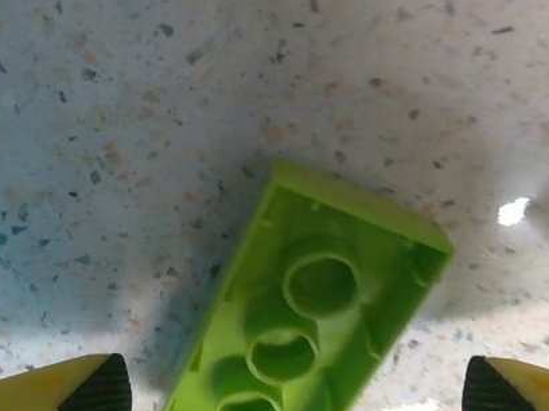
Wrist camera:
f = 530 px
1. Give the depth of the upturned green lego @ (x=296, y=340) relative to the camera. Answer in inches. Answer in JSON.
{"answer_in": 3.8}
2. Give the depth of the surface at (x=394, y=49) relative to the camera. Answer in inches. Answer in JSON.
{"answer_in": 3.2}
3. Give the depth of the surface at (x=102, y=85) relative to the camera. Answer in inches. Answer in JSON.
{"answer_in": 3.3}
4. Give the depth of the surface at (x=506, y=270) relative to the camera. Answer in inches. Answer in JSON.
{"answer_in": 3.9}
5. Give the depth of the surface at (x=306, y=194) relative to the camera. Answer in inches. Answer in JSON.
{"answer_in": 3.2}
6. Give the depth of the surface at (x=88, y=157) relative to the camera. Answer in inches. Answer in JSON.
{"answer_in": 3.5}
